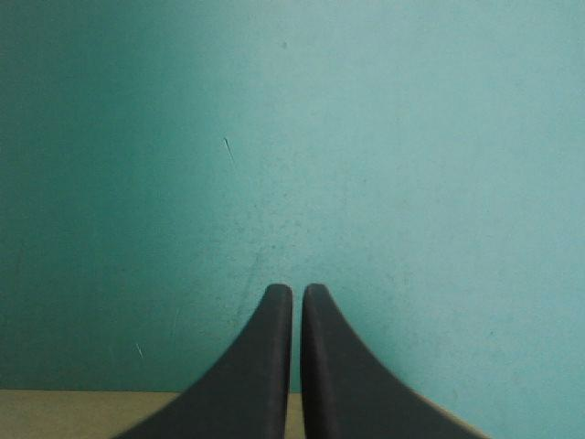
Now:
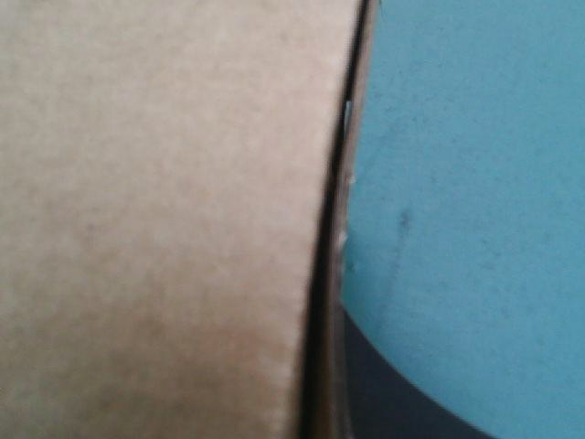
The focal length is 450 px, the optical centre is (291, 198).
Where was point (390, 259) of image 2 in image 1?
hidden
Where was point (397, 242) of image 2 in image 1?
hidden
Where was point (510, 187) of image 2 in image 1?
[347, 307]
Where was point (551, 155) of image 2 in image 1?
[371, 276]
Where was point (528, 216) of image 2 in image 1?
[363, 328]
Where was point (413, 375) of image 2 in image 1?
out of view
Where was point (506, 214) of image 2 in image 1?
hidden
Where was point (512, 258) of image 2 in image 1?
hidden
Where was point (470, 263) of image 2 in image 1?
hidden
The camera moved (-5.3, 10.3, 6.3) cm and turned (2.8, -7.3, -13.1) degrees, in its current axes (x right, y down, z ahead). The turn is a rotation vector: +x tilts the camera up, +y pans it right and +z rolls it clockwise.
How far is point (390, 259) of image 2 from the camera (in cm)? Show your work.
Same point in image 1: hidden, so can't triangulate
Estimated depth ≈ 22.2 cm
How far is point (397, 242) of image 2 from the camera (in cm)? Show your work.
Same point in image 1: hidden, so can't triangulate
Estimated depth ≈ 22.4 cm
